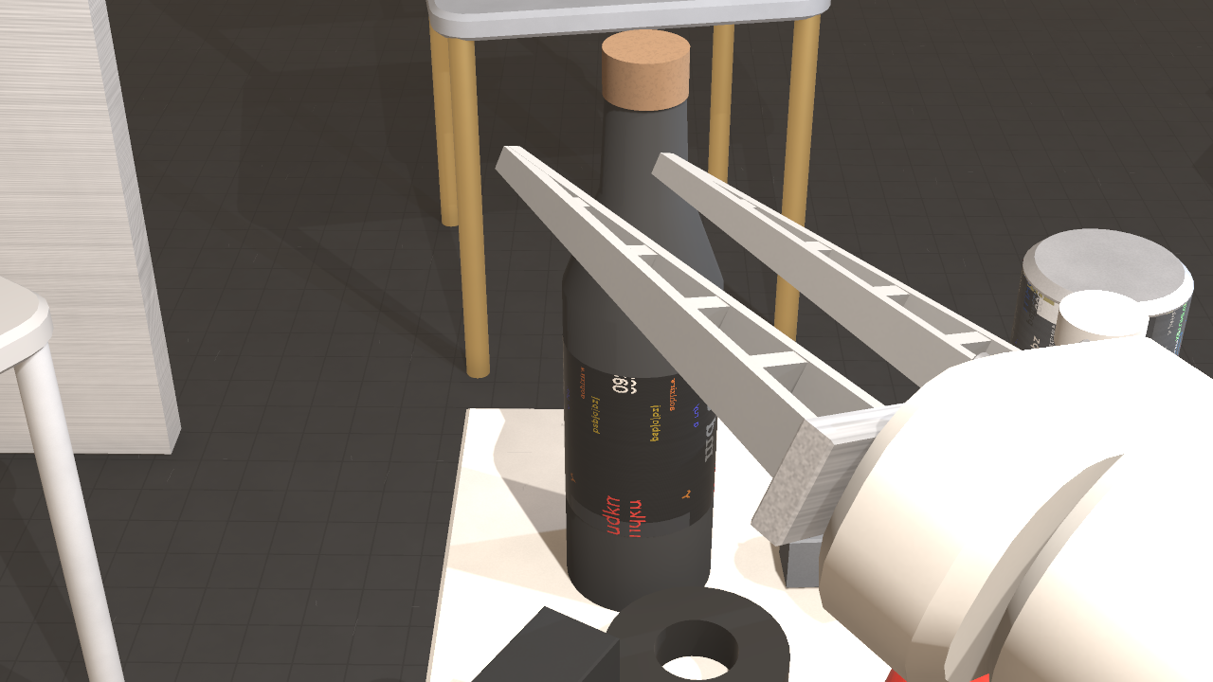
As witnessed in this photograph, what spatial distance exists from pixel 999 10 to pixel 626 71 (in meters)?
2.542

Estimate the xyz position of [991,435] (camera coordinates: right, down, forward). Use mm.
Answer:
(52, 13, 216)

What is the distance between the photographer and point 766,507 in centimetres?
22.6

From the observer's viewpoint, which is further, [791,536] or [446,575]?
[446,575]

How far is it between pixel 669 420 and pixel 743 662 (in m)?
0.094

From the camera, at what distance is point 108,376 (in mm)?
1748

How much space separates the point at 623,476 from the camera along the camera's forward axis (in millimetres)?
612

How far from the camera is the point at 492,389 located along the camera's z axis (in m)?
1.917

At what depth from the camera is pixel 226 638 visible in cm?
156.2

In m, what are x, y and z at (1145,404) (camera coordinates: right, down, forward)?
(0.078, 0.009, 0.234)

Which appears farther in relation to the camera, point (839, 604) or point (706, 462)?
point (706, 462)

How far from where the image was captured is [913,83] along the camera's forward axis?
104.64 inches

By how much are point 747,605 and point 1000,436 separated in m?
0.419

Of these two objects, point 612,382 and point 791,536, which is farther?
point 612,382

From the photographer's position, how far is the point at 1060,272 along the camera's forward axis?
63.6 centimetres

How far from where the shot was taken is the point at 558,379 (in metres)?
1.935

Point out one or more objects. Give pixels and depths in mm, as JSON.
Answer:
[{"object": "bottle", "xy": [619, 375], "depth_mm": 588}]

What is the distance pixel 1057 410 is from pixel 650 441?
1.267ft
